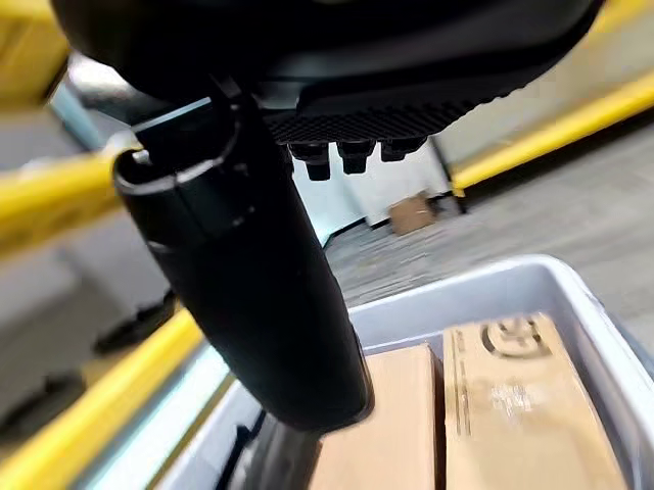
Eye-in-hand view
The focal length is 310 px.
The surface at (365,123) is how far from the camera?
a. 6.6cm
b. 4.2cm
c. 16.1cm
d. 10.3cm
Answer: a
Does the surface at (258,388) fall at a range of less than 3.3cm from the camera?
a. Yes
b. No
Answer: b
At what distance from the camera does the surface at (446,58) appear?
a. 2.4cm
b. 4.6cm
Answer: b
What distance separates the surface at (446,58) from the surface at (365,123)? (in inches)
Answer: 0.9in.
